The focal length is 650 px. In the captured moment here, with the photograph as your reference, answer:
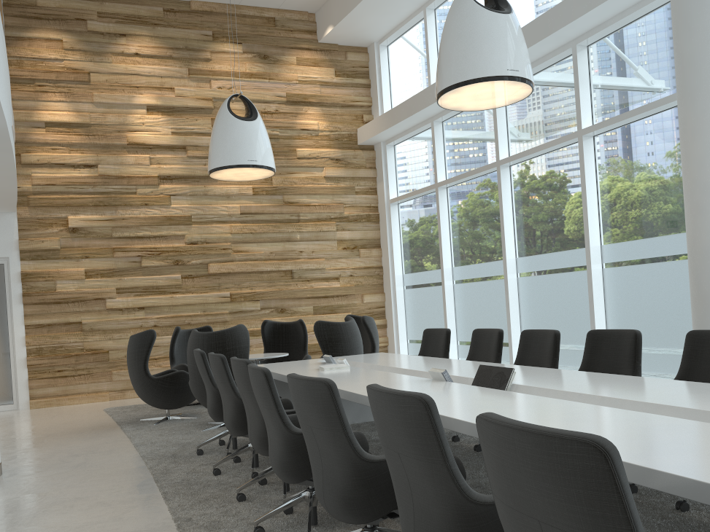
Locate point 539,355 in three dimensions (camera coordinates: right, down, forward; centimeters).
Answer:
(150, 73, 523)

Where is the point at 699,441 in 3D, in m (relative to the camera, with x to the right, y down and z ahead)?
(1.14, 0.58, 2.12)

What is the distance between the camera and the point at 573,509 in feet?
4.37

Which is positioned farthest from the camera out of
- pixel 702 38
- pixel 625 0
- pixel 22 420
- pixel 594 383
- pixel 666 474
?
pixel 22 420

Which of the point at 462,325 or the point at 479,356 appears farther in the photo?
the point at 462,325

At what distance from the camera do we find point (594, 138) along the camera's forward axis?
7.92 meters

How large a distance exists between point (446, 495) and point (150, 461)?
14.0 feet

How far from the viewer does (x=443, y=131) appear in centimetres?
1084

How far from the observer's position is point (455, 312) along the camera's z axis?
10641 mm

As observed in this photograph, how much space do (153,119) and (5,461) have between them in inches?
259

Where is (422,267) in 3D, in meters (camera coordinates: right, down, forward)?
(1.19, 0.02, 11.49)

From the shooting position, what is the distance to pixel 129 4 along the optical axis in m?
11.0

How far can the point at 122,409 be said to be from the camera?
29.9 ft

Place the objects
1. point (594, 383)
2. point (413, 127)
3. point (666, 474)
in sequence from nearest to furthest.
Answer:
point (666, 474) < point (594, 383) < point (413, 127)

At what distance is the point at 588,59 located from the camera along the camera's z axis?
799 cm

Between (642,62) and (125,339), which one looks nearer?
(642,62)

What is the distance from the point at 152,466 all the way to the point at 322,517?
88.3 inches

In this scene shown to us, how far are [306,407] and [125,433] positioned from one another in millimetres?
5108

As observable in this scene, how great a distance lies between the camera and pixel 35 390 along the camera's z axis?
1003 cm

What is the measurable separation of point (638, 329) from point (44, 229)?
8764 millimetres

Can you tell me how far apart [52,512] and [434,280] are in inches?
307

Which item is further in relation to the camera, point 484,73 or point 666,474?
point 484,73

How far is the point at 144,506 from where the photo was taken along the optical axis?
169 inches
